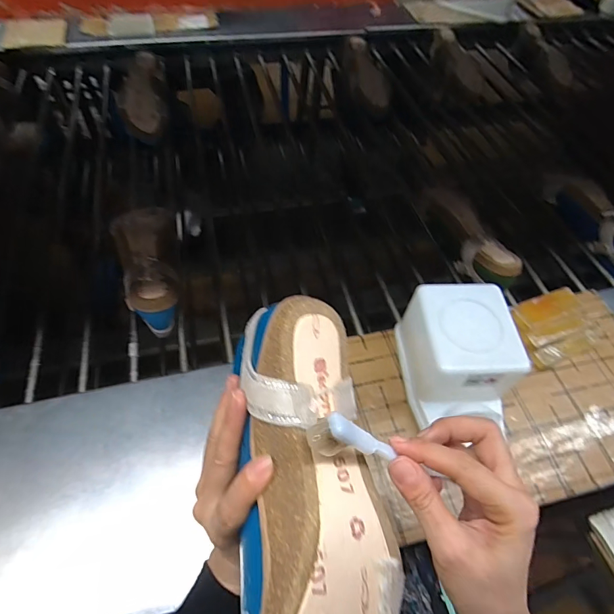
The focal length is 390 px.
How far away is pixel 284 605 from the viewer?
0.181 m

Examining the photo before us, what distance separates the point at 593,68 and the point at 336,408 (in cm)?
157.2

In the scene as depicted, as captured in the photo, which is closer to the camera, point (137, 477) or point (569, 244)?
point (137, 477)

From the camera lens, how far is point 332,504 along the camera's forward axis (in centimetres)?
21.2

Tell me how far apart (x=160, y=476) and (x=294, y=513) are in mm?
266

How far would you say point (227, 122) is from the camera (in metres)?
1.027

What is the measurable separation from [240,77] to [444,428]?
3.354 ft

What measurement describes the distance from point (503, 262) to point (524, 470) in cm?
30.0

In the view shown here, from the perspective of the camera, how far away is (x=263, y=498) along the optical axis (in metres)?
0.213

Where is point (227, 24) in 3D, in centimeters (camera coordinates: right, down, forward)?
(-22.1, -78.7, 108.3)

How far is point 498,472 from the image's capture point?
23.9 centimetres

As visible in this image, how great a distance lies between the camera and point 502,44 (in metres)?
1.176

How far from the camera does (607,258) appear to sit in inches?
26.23

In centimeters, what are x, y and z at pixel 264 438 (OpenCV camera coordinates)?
(-2.5, 7.7, 22.7)

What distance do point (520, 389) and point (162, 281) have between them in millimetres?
492

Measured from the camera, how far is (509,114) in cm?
96.0

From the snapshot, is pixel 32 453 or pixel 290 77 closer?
pixel 32 453

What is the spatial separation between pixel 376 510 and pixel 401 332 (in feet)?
0.941

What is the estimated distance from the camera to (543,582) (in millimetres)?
1061

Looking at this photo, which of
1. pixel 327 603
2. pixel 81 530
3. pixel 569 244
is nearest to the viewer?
pixel 327 603

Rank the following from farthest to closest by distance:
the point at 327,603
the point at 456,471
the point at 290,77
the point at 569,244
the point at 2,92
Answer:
the point at 290,77 > the point at 2,92 > the point at 569,244 > the point at 456,471 > the point at 327,603

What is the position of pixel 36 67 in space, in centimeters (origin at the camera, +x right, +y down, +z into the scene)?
(-67.0, -59.3, 96.1)

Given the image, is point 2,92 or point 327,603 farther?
point 2,92
